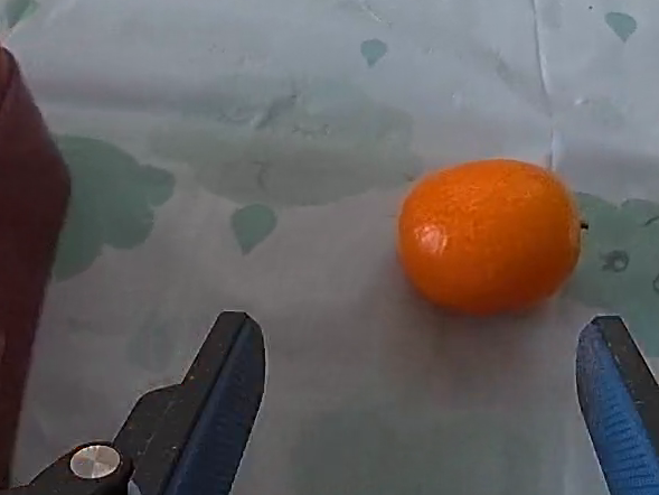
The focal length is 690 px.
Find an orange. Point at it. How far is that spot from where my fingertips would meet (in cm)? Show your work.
Where the fingertips would meet: pixel (415, 327), depth ≈ 13.1 cm
Orange: pixel (488, 236), depth ≈ 14.2 cm
Ahead = object depth - fingertip depth = 14.2 - 13.1 = 1.1 cm
Right of the fingertips ≈ 1.5 cm
Down from the fingertips ≈ -1.6 cm
Distance = √(ahead² + right² + down²) = √(1.1² + 1.5² + (-1.6)²) = 2.5 cm
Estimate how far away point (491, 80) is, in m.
0.204
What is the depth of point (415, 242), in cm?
14.7
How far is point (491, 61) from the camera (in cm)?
20.8
